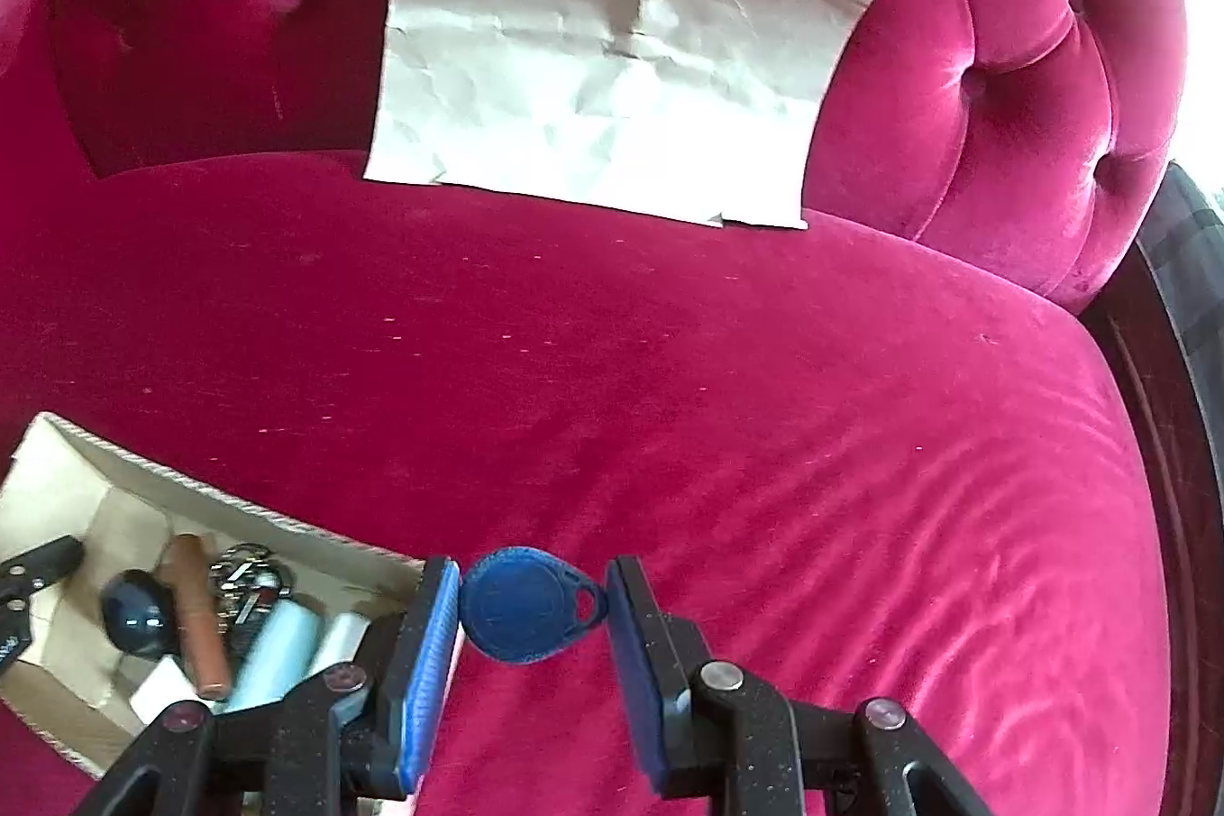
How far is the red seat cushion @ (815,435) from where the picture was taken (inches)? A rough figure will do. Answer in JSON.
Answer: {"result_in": 10}
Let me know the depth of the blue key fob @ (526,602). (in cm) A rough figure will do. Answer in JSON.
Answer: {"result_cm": 11}
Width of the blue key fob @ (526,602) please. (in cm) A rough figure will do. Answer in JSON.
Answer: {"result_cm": 3}
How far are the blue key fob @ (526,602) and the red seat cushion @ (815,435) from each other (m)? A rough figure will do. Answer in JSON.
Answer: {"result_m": 0.21}
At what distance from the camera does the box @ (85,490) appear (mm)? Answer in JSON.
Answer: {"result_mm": 211}
